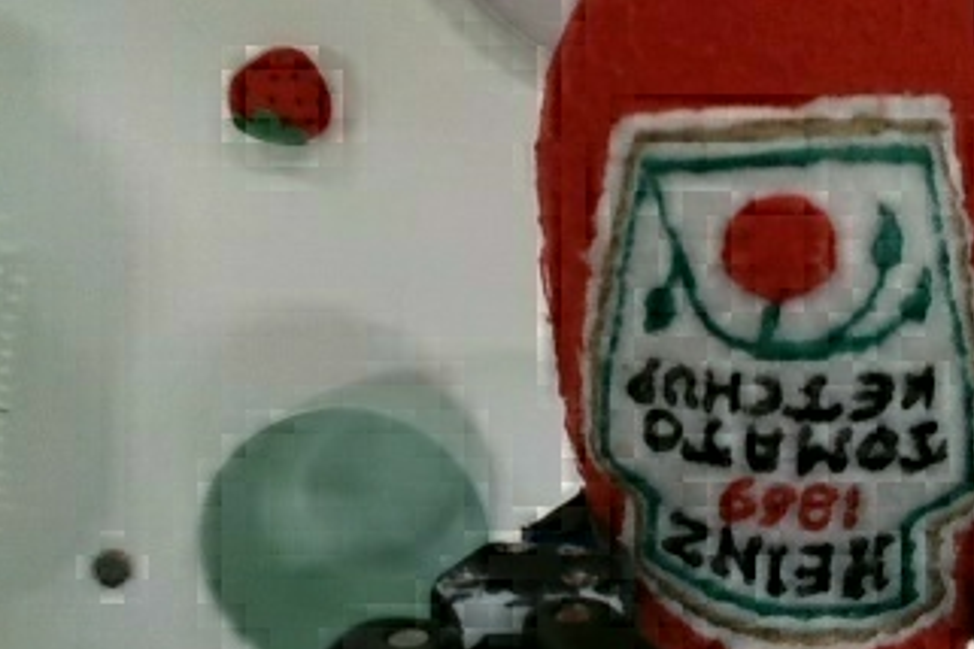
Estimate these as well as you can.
The strawberry less wide than 7.7 cm?
A: Yes
B: No
A: Yes
How far off is the strawberry from whoever took this picture?
A: 43.0 cm
B: 23.9 cm
C: 77.4 cm
A: 43.0 cm
